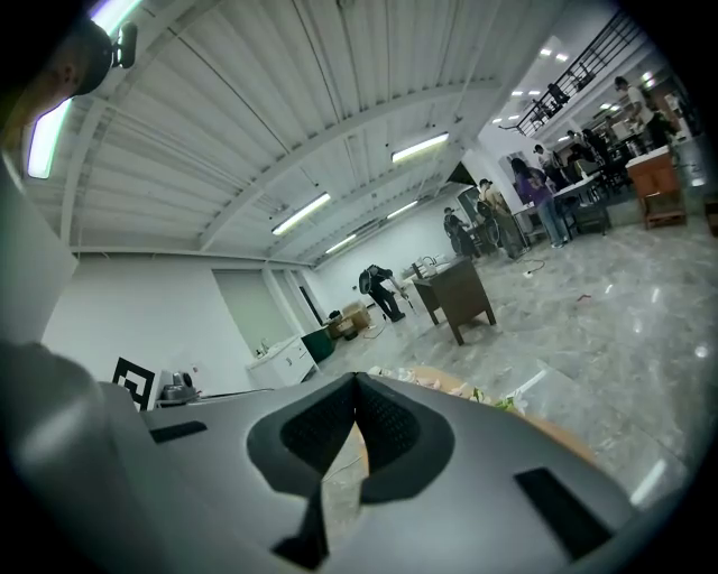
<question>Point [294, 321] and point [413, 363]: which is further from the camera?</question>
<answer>Point [294, 321].</answer>
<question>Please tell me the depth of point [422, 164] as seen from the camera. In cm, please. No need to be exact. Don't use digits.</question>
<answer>Three hundred nine centimetres.</answer>
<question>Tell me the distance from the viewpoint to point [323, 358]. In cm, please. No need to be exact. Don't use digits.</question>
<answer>Three hundred twenty-seven centimetres.</answer>
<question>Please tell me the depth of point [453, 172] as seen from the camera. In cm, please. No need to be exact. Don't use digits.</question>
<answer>Four hundred fifteen centimetres.</answer>
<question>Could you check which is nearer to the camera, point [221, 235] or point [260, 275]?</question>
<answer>Point [221, 235].</answer>
